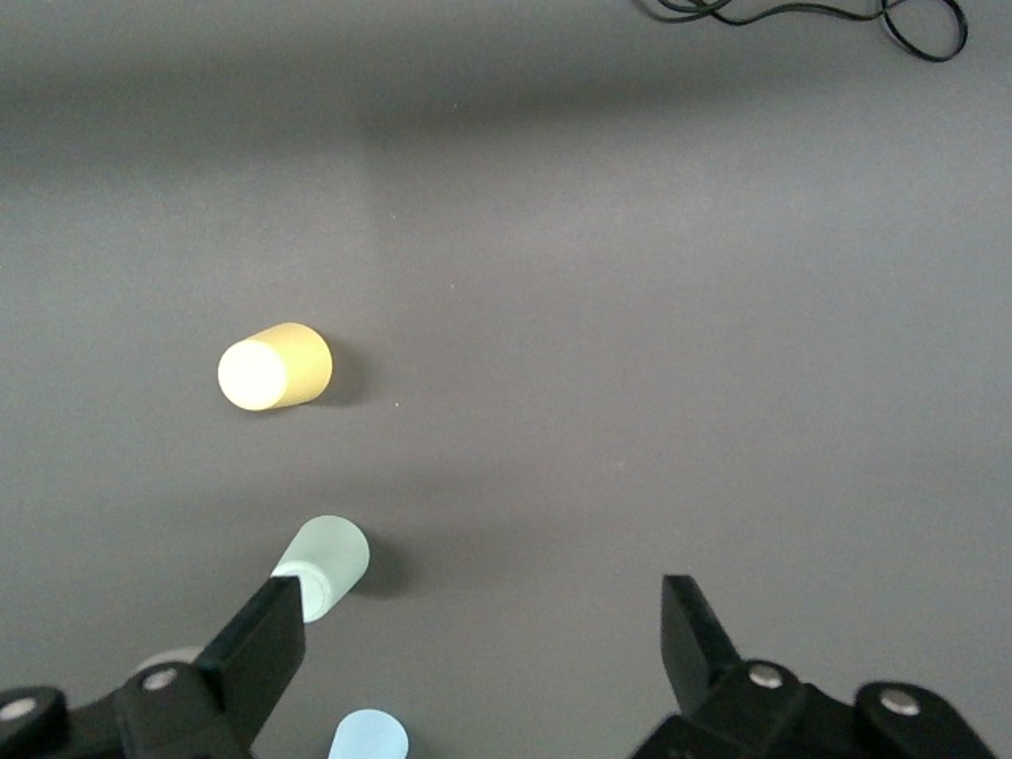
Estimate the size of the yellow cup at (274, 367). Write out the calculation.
Actual span ~ 10.0 cm
Edge pixels: (218, 382), (329, 354)
Span in the image = sqrt((329 - 218)**2 + (382 - 354)**2) = 114 px
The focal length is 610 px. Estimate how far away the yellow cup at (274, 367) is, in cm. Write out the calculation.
Distance from the camera = focal length * actual span / span in the image = 610 * 10.0 / 114 = 53.5 cm
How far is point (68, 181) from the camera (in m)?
0.55
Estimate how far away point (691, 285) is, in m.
0.55
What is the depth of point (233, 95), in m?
0.54
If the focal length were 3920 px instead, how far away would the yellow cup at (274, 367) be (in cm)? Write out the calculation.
Distance from the camera = focal length * actual span / span in the image = 3920 * 10.0 / 114 = 343.9 cm
